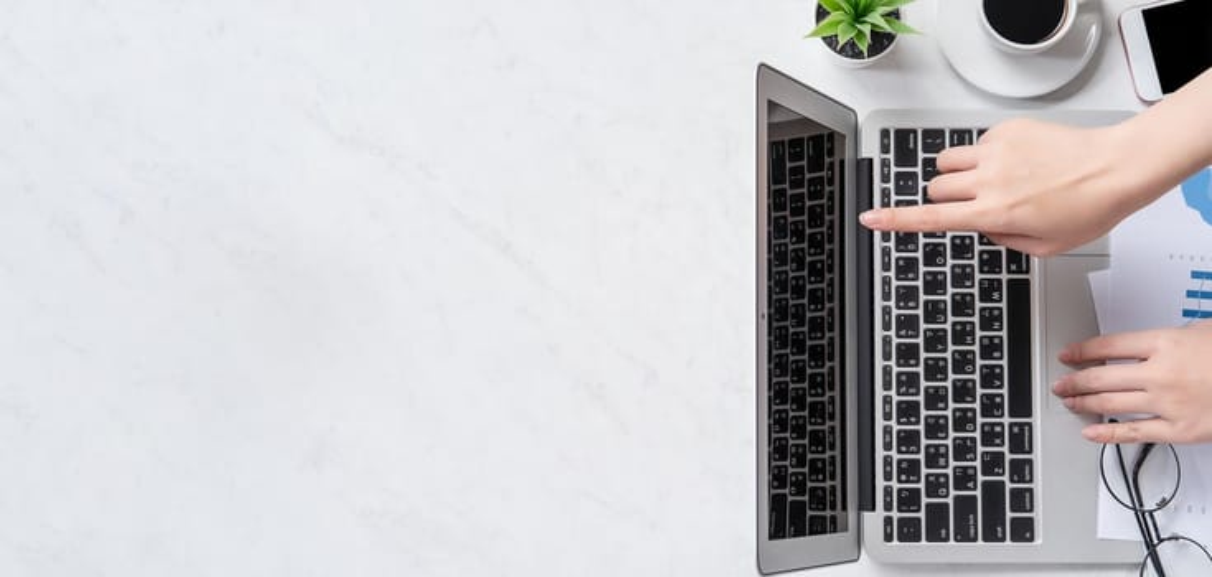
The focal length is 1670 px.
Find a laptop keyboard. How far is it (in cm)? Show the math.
Position in the image: (950, 370)
Edges: (924, 129), (970, 541)
Apparent size = sqrt((970 - 924)**2 + (541 - 129)**2) = 415 px
True size ~ 27.3 cm
Distance from the camera = focal length * true size / apparent size = 1670 * 27.3 / 415 = 109.9 cm
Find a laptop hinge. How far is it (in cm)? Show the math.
Position in the image: (864, 340)
Edges: (861, 159), (868, 508)
Apparent size = sqrt((868 - 861)**2 + (508 - 159)**2) = 349 px
True size ~ 23.0 cm
Distance from the camera = focal length * true size / apparent size = 1670 * 23.0 / 349 = 110.1 cm
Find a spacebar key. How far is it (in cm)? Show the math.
Position in the image: (1018, 348)
Edges: (1018, 279), (1018, 417)
Apparent size = 417 - 279 = 138 px
True size ~ 9.1 cm
Distance from the camera = focal length * true size / apparent size = 1670 * 9.1 / 138 = 110.1 cm
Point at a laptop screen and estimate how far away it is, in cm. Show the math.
Position in the image: (805, 328)
Edges: (798, 114), (808, 536)
Apparent size = sqrt((808 - 798)**2 + (536 - 114)**2) = 422 px
True size ~ 27.7 cm
Distance from the camera = focal length * true size / apparent size = 1670 * 27.7 / 422 = 109.6 cm
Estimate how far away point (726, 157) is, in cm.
115.5
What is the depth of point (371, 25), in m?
1.159
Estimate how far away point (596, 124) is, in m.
1.156
